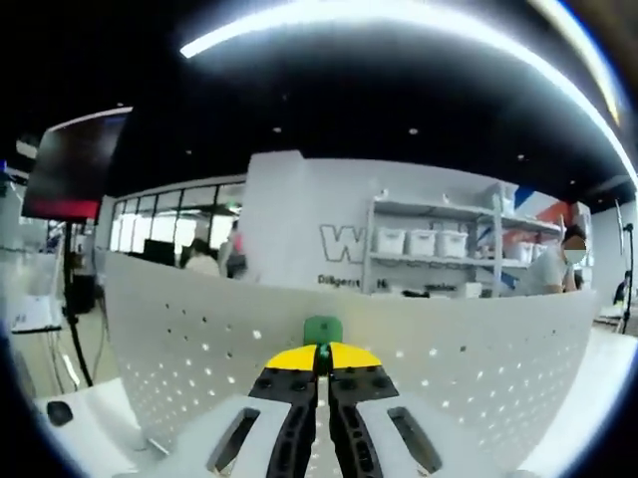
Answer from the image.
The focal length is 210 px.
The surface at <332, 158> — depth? 278 centimeters
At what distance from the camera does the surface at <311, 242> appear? 271 centimeters
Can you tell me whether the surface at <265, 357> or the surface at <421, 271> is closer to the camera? the surface at <265, 357>
